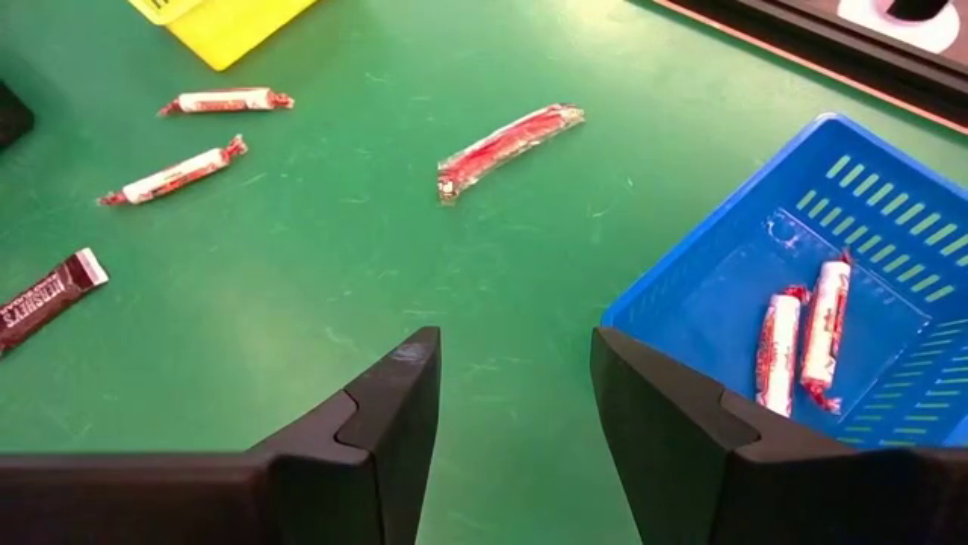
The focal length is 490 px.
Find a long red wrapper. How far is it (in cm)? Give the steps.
Position in the image: (507, 147)
Endpoints: (437, 186), (573, 104)
Size in pixels = sqrt((573 - 437)^2 + (186 - 104)^2) = 159 px
Physical size: about 10.0 cm
Distance from the camera = focal length * physical size / size in pixels = 490 * 10.0 / 159 = 30.8 cm
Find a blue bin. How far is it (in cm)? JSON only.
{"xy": [862, 212], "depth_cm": 23.7}
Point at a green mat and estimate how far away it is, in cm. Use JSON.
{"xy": [303, 288], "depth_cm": 28.0}
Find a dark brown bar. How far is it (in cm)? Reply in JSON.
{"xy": [46, 298], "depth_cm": 28.6}
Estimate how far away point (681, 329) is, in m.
0.250
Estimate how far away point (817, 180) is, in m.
0.246
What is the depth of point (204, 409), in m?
0.258
